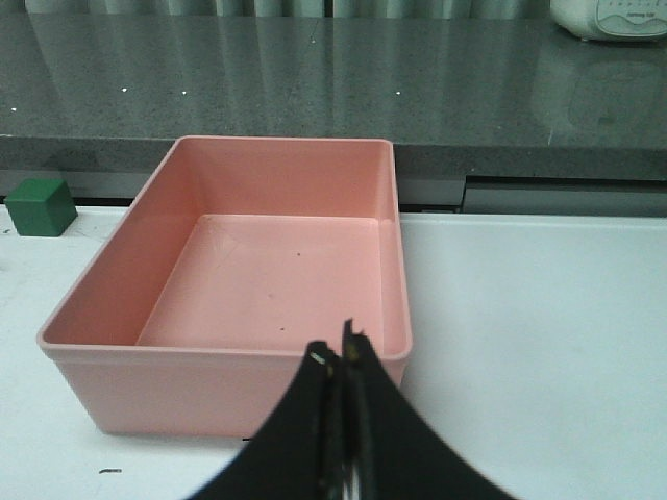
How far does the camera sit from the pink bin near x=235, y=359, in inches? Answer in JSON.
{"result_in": 12.7}

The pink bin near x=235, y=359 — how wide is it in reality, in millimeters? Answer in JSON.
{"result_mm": 238}

